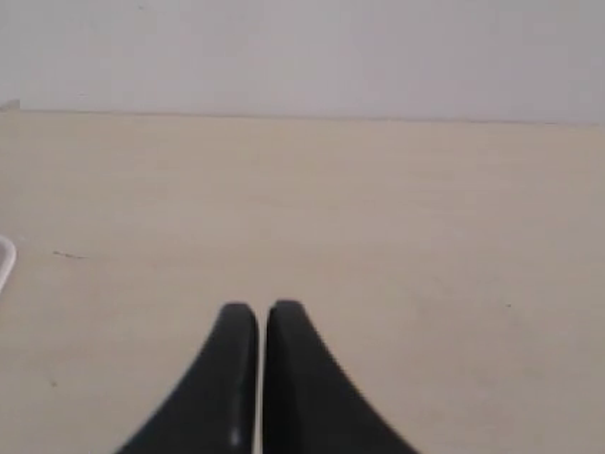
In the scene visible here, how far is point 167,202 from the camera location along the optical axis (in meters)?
0.554

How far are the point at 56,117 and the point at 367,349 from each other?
0.420 meters

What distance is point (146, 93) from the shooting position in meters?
0.684

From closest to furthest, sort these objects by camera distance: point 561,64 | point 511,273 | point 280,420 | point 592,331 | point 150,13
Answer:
point 280,420, point 592,331, point 511,273, point 150,13, point 561,64

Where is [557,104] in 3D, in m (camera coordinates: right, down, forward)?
(0.252, -0.122, 0.707)

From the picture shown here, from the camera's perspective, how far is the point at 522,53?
0.673 metres

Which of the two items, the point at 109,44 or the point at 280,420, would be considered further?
the point at 109,44

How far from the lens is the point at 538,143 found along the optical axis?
0.684 metres

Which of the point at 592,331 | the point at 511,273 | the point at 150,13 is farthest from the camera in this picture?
the point at 150,13

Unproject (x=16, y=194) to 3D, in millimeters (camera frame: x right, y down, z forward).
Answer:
(-228, -25, 552)

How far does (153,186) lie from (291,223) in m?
0.125

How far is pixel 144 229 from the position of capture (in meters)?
0.518

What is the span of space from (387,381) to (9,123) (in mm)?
461

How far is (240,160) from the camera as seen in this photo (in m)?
0.623

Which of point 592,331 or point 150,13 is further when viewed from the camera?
point 150,13

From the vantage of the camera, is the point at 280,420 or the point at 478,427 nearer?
the point at 280,420

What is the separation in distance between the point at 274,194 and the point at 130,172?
0.419 feet

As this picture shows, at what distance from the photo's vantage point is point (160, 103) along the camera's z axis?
691 mm

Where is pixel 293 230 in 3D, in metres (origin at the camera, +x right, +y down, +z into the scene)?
(-0.007, 0.003, 0.527)

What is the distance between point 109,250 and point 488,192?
31.2 cm

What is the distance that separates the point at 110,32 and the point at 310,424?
2.059 feet

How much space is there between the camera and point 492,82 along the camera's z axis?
0.690 m

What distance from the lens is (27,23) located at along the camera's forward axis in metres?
0.638
